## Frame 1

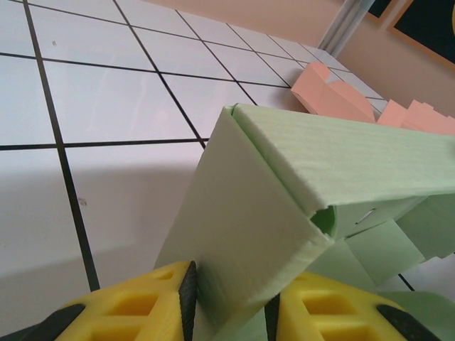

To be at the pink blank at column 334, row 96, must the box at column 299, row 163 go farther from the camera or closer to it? farther
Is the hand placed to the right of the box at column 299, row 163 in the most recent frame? no
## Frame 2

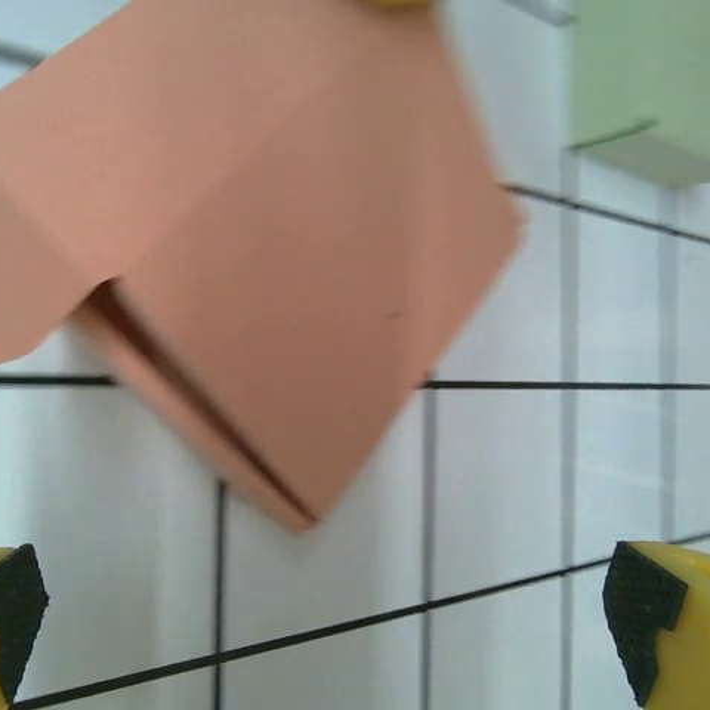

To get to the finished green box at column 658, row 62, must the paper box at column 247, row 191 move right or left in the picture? right
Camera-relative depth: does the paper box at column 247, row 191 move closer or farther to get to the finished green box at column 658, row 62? farther
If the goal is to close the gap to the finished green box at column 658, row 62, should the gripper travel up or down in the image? up
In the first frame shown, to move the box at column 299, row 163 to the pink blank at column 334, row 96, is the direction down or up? up
